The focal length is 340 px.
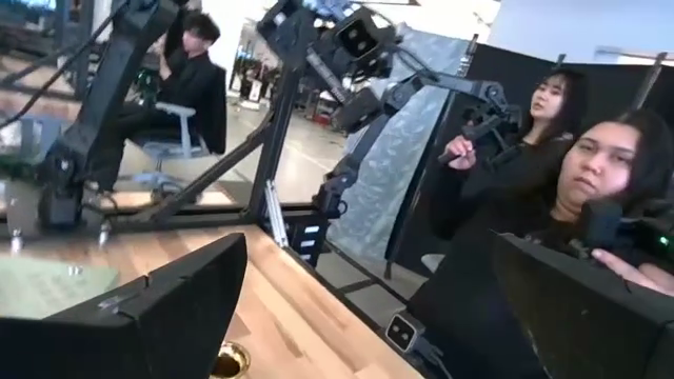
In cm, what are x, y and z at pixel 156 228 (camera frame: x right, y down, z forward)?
(-35.2, 7.0, 65.4)

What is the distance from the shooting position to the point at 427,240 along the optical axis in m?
2.641

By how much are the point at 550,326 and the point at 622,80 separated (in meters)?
1.905

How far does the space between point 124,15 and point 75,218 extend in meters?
0.330

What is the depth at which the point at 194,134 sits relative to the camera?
2376 millimetres

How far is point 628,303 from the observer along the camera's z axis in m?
0.062

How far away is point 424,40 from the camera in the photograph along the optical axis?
2.114 metres

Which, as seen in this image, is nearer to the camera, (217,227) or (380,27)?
(380,27)

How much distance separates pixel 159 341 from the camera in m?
0.065

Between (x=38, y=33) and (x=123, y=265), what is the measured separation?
2162mm

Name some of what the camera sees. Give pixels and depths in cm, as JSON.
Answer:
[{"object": "table", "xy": [305, 326], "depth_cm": 53.0}]

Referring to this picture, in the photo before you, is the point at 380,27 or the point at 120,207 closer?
the point at 380,27

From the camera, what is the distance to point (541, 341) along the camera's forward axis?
85 mm

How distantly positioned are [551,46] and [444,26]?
83.0cm

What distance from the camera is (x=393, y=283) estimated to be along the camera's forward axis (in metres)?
2.575

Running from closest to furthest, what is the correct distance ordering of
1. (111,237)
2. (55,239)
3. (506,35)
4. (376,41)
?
(376,41) < (55,239) < (111,237) < (506,35)

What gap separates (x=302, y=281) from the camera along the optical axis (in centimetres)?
64.7

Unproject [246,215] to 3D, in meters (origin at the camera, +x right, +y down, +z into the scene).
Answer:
(-0.213, 0.052, 0.787)
